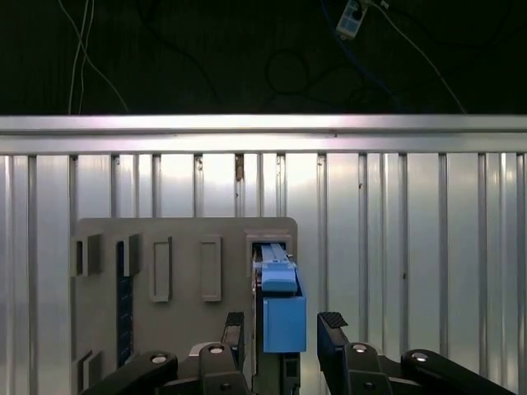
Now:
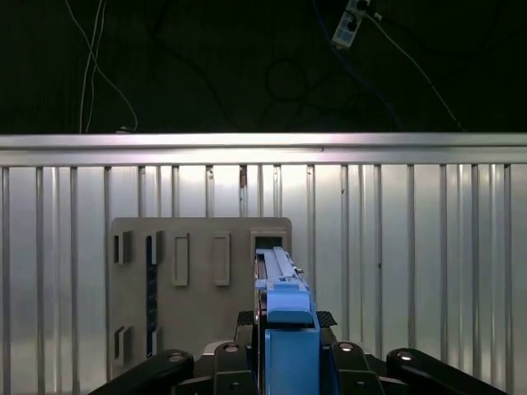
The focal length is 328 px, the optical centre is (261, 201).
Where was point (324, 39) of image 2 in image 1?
[328, 28]
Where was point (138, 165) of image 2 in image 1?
[111, 154]
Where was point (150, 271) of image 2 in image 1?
[122, 285]
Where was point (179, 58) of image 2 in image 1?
[174, 49]
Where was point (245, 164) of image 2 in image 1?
[242, 153]
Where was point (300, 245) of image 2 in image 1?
[309, 253]
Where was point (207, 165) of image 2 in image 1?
[196, 154]
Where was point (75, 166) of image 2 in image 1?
[33, 155]
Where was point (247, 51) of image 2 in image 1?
[246, 41]
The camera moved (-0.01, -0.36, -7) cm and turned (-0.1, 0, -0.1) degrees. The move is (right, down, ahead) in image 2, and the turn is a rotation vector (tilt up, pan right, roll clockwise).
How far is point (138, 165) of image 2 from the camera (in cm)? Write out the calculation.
Same point in image 1: (111, 154)
Lens distortion: small
Corrected for the turn = (111, 154) rotated by (0.1, 0, 0.1) degrees = (111, 153)
Shift in x = 111 - 138 = -27 px
Pixels from centre = 111 - 261 = -150 px
Depth = (focal length · move right - pixels from centre · move ahead) / shift = (328 · (-0.01) - (-150) · (-7)) / (-27) = (-3.28 - 1050) / (-27) = -1053.28 / (-27) = 39.0 cm
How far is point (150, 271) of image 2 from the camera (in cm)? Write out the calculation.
Same point in image 1: (122, 285)
Lens distortion: small
Corrected for the turn = (122, 285) rotated by (0.1, 0, 0.1) degrees = (122, 284)
Shift in x = 122 - 150 = -28 px
Pixels from centre = 122 - 261 = -139 px
Depth = (focal length · move right - pixels from centre · move ahead) / shift = (328 · (-0.01) - (-139) · (-7)) / (-28) = (-3.28 - 973) / (-28) = -976.28 / (-28) = 34.9 cm
